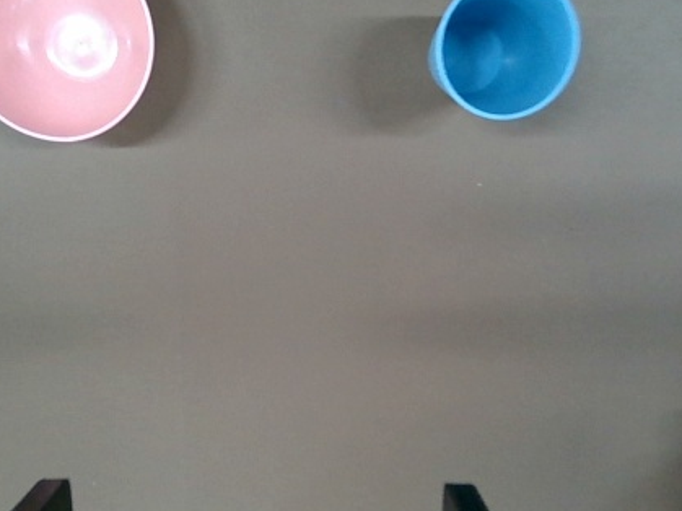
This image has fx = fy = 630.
Measured from the camera, the spot at (448,70) is 0.47m away.
The spot at (163,311) and the spot at (448,70) are 0.29m apart.
A straight line from the spot at (424,366) to the spot at (173,318) would be 0.21m long.
The spot at (424,366) appears at a camera distance of 0.53m.
The spot at (173,318) has a depth from the camera of 0.52m.
From the spot at (490,370) to the spot at (20,350) it is 0.40m.
